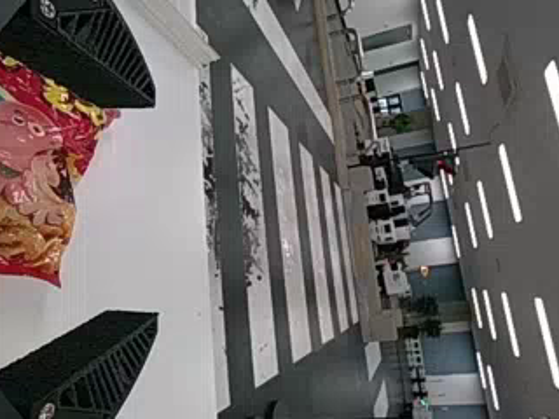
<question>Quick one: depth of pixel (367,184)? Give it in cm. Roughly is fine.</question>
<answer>687 centimetres</answer>
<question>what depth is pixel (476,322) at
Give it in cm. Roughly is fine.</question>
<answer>1163 centimetres</answer>
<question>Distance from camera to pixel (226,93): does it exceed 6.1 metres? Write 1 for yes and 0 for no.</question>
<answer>0</answer>
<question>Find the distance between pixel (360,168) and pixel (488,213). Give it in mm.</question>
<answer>3131 millimetres</answer>
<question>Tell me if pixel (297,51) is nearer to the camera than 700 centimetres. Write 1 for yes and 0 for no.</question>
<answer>1</answer>
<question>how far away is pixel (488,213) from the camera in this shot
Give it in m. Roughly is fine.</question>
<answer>7.66 metres</answer>
